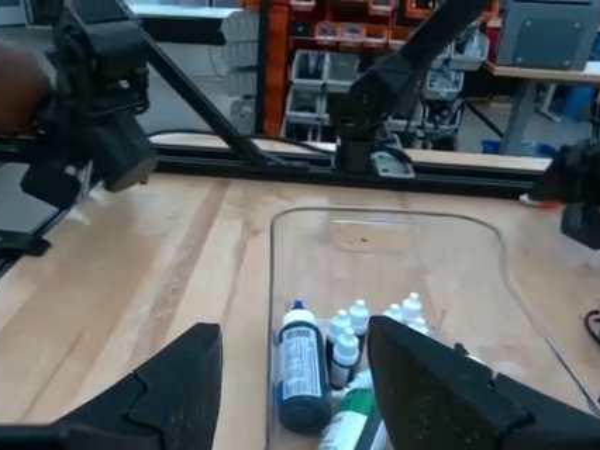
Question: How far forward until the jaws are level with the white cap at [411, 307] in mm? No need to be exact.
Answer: 214 millimeters

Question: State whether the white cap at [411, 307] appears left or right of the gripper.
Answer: right

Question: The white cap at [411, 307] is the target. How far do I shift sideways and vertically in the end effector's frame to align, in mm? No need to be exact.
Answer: right 110 millimeters, then down 100 millimeters

